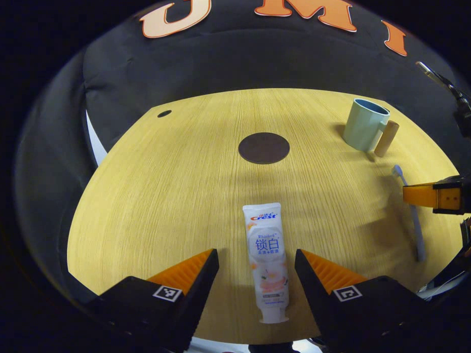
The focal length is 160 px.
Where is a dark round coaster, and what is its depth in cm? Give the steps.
Pixel: (264, 148)
Edges: (238, 148), (289, 148)
Size in the image = 289 - 238 = 51 px
Real size ≈ 9.6 cm
Distance from the camera = focal length × real size / size in the image = 160 × 9.6 / 51 = 30.1 cm
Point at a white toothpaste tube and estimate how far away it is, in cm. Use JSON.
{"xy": [267, 254], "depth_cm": 14.8}
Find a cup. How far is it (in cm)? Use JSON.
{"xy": [370, 128], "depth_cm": 23.3}
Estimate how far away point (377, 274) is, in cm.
13.8
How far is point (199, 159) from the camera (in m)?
0.287
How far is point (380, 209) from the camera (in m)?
0.198
